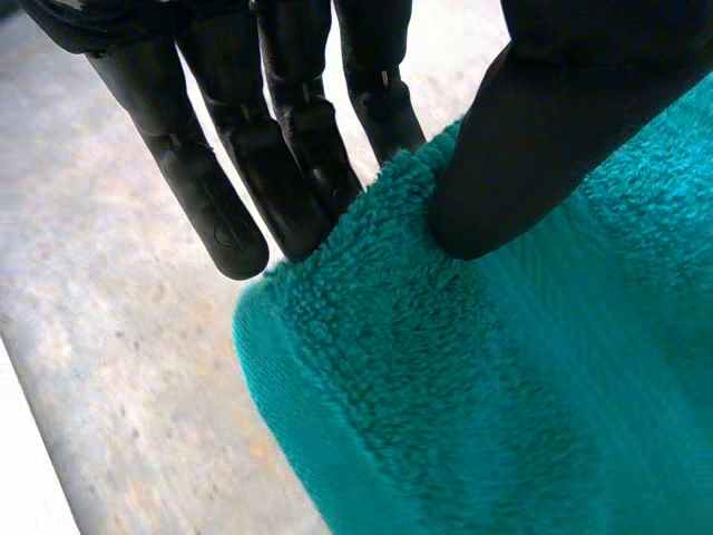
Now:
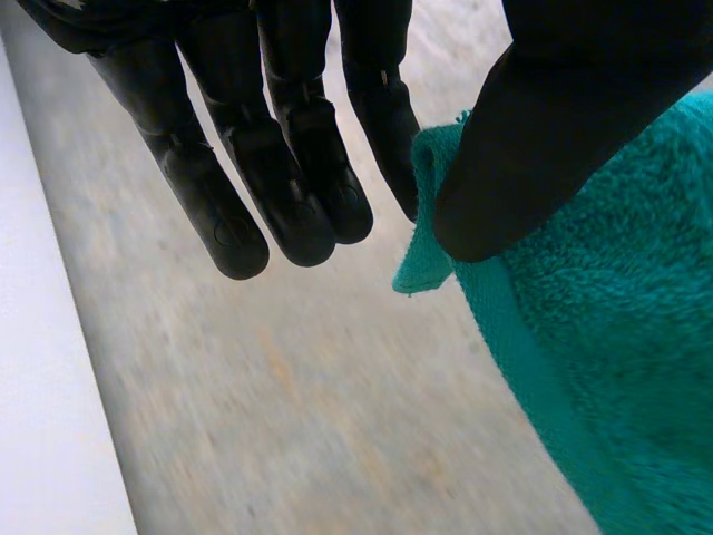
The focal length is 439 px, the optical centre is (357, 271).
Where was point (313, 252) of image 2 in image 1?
moved
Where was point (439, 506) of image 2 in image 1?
out of view
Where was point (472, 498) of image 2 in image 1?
out of view
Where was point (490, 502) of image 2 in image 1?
out of view
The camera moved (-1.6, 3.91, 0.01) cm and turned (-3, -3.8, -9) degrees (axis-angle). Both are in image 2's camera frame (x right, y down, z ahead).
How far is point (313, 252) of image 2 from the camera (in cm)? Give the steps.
Same point in image 1: it moved, so can't triangulate
Depth ≈ 12.4 cm
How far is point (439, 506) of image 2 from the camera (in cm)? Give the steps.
Same point in image 1: out of view, so can't triangulate
Depth ≈ 44.6 cm
